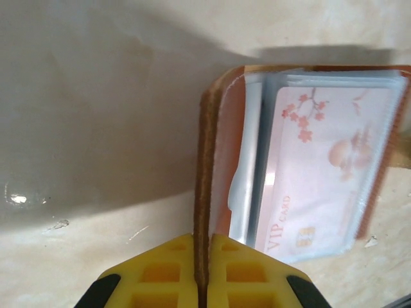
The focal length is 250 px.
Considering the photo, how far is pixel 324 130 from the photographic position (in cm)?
12.1

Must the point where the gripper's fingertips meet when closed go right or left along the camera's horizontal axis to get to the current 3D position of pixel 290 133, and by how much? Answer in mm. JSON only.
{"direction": "right", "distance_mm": 40}

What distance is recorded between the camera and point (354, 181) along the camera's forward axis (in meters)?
0.142

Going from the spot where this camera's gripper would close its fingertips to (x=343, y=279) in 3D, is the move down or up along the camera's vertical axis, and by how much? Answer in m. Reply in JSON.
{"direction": "down", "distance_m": 0.066}

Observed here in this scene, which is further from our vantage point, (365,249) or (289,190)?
(365,249)

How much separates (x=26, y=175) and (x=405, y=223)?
264mm

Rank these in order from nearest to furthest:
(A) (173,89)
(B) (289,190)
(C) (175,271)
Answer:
(C) (175,271) → (A) (173,89) → (B) (289,190)

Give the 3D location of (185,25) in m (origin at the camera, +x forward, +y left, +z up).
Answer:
(0.090, 0.005, 0.047)

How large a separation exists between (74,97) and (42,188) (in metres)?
0.036

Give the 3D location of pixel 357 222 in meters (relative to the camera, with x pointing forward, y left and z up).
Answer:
(0.162, -0.101, -0.043)

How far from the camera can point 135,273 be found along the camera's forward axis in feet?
0.212

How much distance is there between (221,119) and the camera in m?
0.103

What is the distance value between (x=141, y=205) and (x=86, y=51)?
0.208 ft

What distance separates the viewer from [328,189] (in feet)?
0.456

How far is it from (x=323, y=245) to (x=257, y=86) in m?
0.115

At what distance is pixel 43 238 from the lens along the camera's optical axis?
100 mm

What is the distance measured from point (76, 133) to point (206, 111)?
0.050 m

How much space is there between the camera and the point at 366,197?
15.6 cm

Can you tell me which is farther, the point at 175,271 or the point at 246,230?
the point at 246,230

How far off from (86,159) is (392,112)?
14.7cm

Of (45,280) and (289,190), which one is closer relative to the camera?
(45,280)

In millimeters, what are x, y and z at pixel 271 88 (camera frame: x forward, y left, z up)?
(106, -29, 29)

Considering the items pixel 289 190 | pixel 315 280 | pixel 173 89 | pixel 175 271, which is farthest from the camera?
pixel 315 280

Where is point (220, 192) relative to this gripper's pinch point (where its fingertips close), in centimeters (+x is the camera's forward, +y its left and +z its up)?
(2.0, -0.8, 1.8)

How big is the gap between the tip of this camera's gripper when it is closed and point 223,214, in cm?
2.9

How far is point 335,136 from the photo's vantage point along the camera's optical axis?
0.125 meters

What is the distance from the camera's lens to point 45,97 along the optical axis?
82 millimetres
